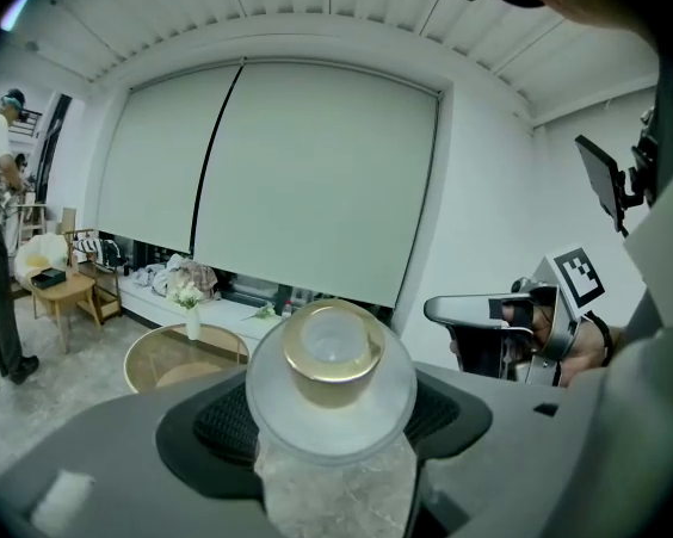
Q1. Camera distance of point x=199, y=289? Use cm. Say it as you would aloud.
A1. one hundred twenty-two centimetres

Q2. Camera distance of point x=223, y=298? Use cm. Say it as you would aloud.
A2. one hundred forty-six centimetres

Q3. Camera distance of point x=310, y=179? Use cm. Say it as you would aloud.
A3. one hundred twenty-five centimetres

Q4. Camera distance of point x=179, y=177? Use cm. Say it as you would aloud.
A4. one hundred seventeen centimetres

Q5. Camera distance of point x=304, y=258? Use cm. Say it as you would aloud.
A5. one hundred thirty-five centimetres

Q6. Camera distance of point x=477, y=220? Use cm. Say it as you would aloud.
A6. one hundred eleven centimetres

Q7. Say the depth of point x=460, y=259. Use cm. Say it as you would aloud.
A7. one hundred fifteen centimetres

